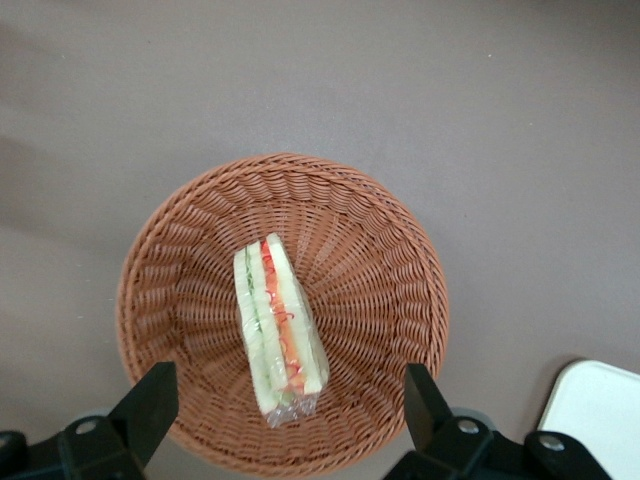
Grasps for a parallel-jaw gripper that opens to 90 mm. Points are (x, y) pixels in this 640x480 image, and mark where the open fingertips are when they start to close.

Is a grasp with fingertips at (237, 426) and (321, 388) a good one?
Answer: No

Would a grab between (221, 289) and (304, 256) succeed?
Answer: No

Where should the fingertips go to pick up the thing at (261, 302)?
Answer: [[236, 372], [329, 329]]

